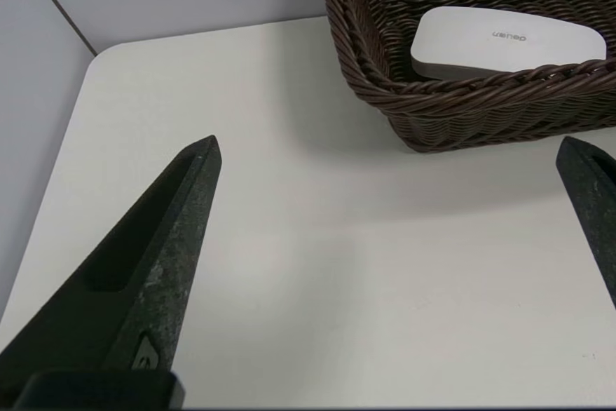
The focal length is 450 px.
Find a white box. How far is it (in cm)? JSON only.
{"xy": [507, 43], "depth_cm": 30.5}
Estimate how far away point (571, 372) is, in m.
0.234
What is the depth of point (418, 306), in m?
0.261
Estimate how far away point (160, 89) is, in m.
0.383
